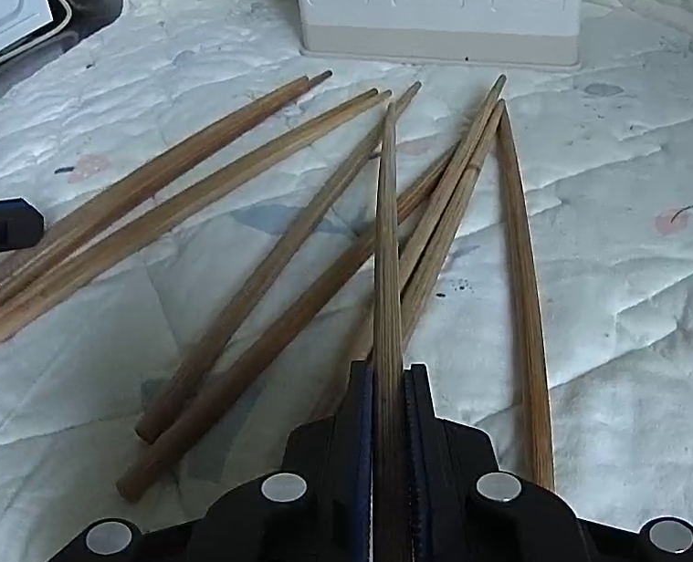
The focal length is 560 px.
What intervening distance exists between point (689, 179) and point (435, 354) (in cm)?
15.3

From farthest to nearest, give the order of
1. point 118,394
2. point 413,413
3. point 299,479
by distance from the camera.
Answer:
point 118,394 > point 413,413 > point 299,479

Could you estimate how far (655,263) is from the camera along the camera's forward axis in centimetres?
18.5

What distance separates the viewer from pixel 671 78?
0.297 m

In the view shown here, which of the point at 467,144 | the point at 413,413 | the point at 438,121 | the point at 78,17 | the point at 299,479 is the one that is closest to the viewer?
the point at 299,479

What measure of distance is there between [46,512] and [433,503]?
0.124m

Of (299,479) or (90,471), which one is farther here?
(90,471)

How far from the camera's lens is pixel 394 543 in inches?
3.93

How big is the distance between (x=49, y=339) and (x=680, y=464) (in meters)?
0.216

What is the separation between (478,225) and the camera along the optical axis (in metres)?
0.213

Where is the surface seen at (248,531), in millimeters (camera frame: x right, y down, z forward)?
(-14, 35, 73)

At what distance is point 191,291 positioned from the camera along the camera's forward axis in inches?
8.12

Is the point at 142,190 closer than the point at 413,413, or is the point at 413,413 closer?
the point at 413,413

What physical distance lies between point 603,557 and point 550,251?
0.143 m

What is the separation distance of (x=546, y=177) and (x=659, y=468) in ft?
0.464

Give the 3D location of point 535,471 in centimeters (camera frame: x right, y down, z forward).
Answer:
(4.8, 5.0, 13.3)

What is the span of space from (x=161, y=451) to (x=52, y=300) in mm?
96

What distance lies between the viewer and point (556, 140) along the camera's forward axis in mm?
252

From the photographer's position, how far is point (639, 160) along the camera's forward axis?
0.235 m

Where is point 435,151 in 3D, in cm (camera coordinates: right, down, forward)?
(4.1, -6.0, 25.4)

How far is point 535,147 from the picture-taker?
250mm

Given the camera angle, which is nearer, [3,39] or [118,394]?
[118,394]

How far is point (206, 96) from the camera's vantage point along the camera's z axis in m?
0.339
